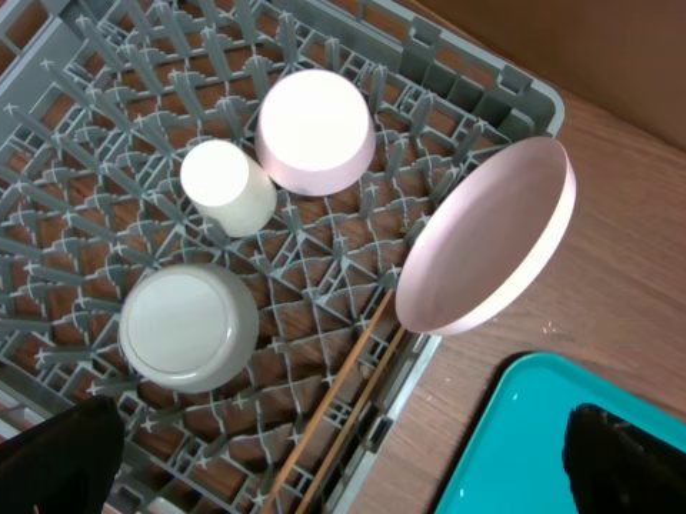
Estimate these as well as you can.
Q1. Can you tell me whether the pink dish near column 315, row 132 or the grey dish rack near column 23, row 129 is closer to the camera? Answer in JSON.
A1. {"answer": "pink dish"}

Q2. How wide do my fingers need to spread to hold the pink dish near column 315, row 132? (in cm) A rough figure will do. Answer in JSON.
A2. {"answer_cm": 11}

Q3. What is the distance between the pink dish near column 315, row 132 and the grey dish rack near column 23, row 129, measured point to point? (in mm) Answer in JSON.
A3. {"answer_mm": 323}

